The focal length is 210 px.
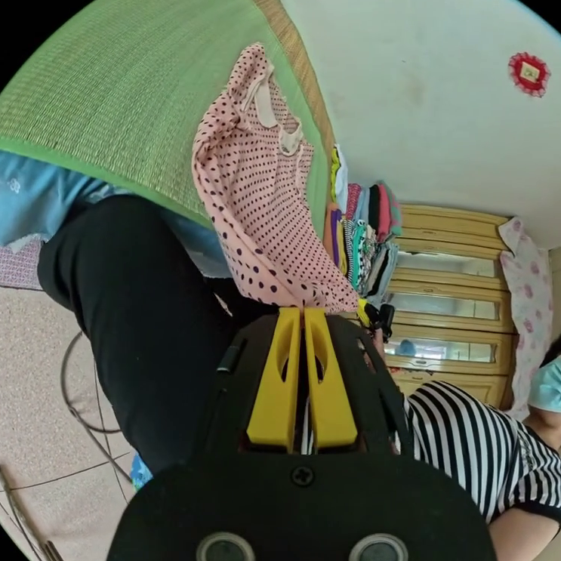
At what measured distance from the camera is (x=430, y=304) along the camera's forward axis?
1.443m

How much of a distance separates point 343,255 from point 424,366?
122.2cm

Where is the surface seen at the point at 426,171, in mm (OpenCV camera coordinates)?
(1004, -827, 1208)

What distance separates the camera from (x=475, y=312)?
50.41 inches

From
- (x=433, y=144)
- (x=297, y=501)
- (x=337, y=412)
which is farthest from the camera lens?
(x=433, y=144)

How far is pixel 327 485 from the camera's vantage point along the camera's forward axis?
0.117ft

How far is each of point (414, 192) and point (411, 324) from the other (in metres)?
1.093

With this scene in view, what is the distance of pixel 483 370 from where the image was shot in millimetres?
1132

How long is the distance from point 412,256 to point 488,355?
1.101 metres

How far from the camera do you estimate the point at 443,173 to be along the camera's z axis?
115.5cm

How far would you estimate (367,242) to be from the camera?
93.7cm

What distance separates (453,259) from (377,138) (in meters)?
1.141

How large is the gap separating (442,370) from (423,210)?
1.375 metres

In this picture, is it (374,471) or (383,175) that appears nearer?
(374,471)

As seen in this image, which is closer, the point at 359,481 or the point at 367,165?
the point at 359,481

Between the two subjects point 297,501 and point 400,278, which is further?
point 400,278

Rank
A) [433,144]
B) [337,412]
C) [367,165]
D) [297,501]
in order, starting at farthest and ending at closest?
[367,165] > [433,144] > [337,412] > [297,501]

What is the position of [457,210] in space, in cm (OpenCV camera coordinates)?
(153.1, -70.1, 144.3)

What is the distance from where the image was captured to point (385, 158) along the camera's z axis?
1.211 meters

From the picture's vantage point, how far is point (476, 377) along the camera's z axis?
1148 millimetres

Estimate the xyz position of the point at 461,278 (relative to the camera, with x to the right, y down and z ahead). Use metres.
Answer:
(1.483, -0.075, 1.368)

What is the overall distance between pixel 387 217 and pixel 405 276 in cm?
53.1

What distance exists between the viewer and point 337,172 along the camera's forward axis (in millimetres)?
1114
